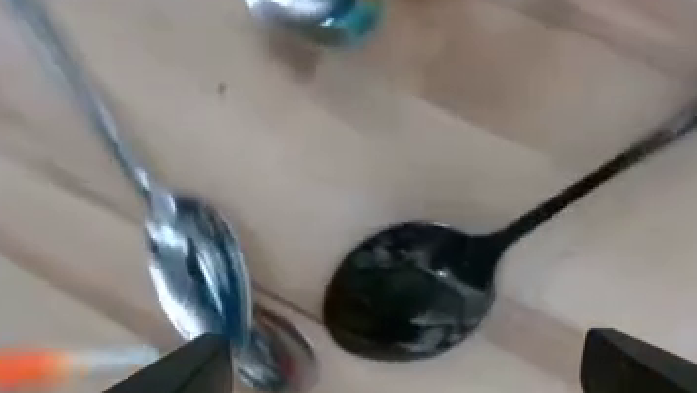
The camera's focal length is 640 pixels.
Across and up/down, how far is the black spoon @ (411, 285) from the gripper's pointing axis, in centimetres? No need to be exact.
In the gripper's own frame, pointing the fingers straight at the black spoon @ (411, 285) calls for a shift of 1 centimetre right and 3 centimetres down.
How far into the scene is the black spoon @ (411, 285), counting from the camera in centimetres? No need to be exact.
The black spoon @ (411, 285) appears at a camera distance of 21 centimetres.
